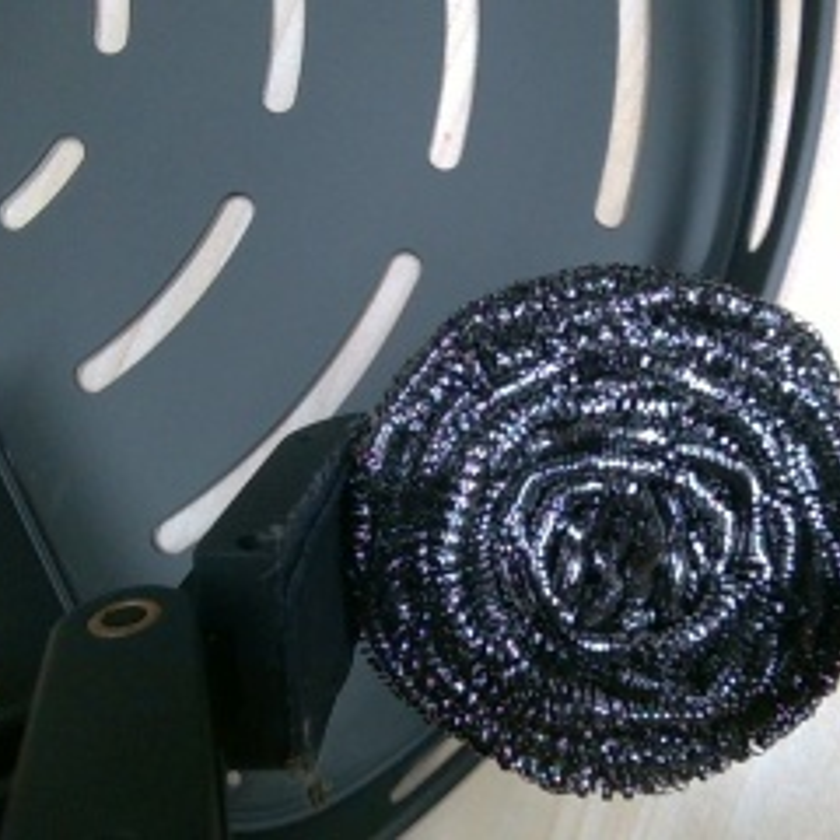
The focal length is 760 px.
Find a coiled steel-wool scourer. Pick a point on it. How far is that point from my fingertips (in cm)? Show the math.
Where the fingertips would meet: at (586, 470), depth ≈ 11.4 cm
Coiled steel-wool scourer: at (607, 484), depth ≈ 7.7 cm
Forward = object depth - fingertip depth = 7.7 - 11.4 = -3.7 cm
Right of the fingertips ≈ -0.1 cm
Down from the fingertips ≈ -0.1 cm
Distance = sqrt(forward^2 + right^2 + down^2) = sqrt((-3.7)^2 + (-0.1)^2 + (-0.1)^2) = 3.7 cm
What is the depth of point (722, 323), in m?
0.08
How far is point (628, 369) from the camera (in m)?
0.08
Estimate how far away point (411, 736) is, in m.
0.17
